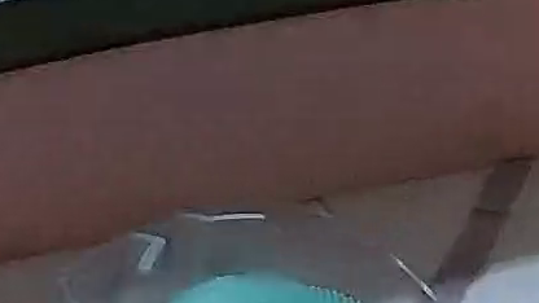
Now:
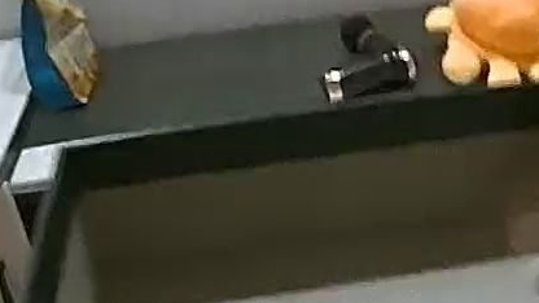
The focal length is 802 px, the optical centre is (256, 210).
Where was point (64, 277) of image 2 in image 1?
out of view
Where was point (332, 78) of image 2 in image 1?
out of view
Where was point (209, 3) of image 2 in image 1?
out of view
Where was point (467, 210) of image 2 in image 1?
out of view
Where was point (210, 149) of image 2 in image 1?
out of view
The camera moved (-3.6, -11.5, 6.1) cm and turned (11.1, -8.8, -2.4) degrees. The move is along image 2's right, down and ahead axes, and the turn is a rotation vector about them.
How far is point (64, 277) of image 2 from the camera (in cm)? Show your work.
Same point in image 1: out of view, so can't triangulate
Depth by eye: about 23.3 cm
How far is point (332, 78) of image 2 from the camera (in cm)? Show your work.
Same point in image 1: out of view, so can't triangulate
Depth by eye: about 97.5 cm
